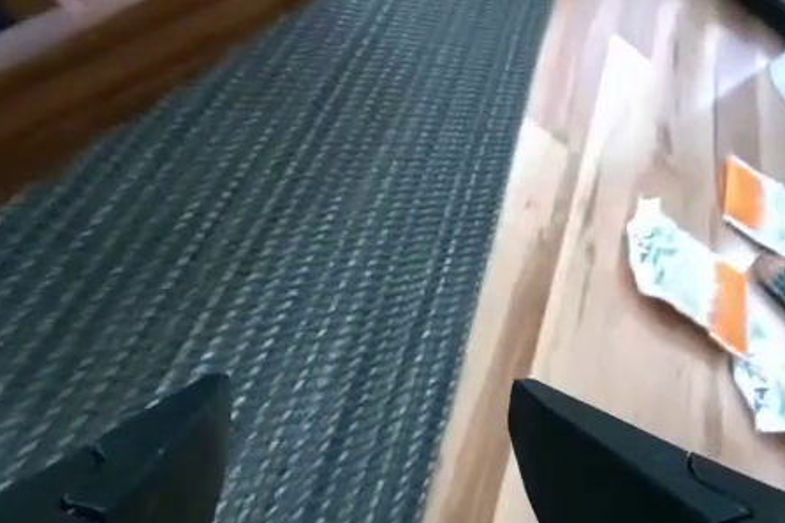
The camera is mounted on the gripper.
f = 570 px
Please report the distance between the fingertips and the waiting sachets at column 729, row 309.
around 26.4 centimeters

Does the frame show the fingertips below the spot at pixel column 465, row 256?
yes

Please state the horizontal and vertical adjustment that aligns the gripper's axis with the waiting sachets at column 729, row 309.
19.2 centimeters to the right, then 4.4 centimeters down

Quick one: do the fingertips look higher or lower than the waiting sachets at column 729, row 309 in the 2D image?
lower

